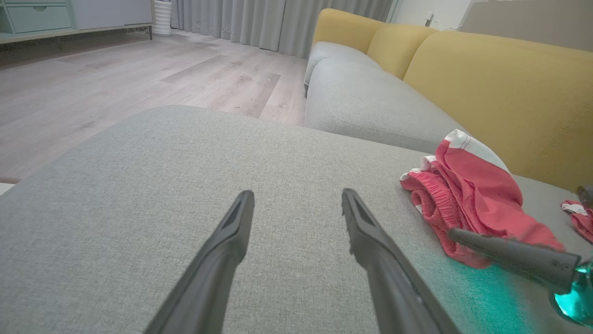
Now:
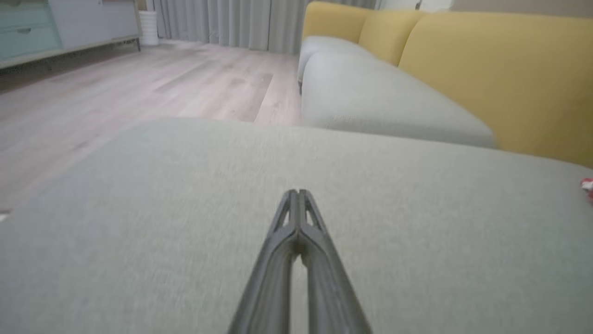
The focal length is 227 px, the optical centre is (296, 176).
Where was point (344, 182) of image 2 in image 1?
[338, 180]
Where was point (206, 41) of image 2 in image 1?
[218, 36]
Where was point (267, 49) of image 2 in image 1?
[277, 50]
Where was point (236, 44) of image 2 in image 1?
[247, 42]
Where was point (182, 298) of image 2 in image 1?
[184, 262]
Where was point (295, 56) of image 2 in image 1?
[304, 60]
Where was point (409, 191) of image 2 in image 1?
[397, 193]
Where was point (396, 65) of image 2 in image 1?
[401, 78]
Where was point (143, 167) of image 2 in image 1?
[154, 148]
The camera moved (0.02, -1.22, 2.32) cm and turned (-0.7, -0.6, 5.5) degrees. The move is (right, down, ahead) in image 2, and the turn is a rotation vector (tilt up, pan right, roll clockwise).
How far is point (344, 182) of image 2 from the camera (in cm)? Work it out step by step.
Match in image 1: (338, 180)
Lens distortion: small
With the camera's turn undone = (338, 180) rotated by (0.7, 0.6, -5.5) degrees = (341, 173)
Shift in y = 173 - 182 = -9 px, too small to triangulate
Depth: about 28.6 cm
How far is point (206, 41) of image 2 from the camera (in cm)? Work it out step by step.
Match in image 1: (218, 36)
Lens distortion: small
With the camera's turn undone = (218, 36) rotated by (0.7, 0.6, -5.5) degrees = (207, 41)
Shift in x = 207 - 206 = 1 px, too small to triangulate
Depth: about 336.2 cm
